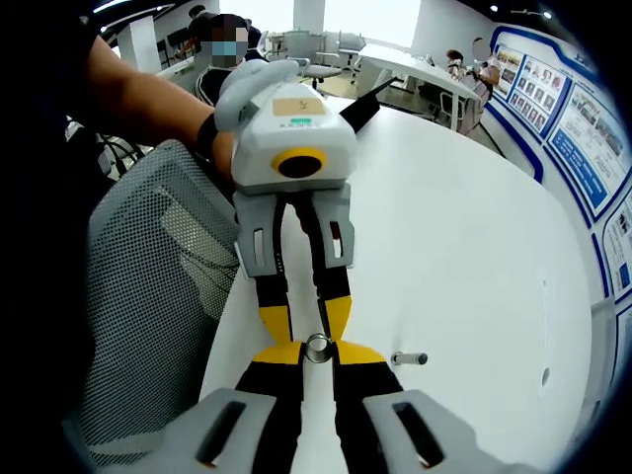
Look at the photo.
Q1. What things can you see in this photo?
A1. I can see a hand-held gripper with yellow tips, small metal cylinders, a white table, chairs, people and blue and white wall posters.

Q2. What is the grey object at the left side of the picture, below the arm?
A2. It is a chair with a grey mesh back.

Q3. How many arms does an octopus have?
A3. Eight arms.

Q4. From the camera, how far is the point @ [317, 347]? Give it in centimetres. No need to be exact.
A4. roughly 12cm

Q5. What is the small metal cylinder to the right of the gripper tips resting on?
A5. It is lying on the white table.

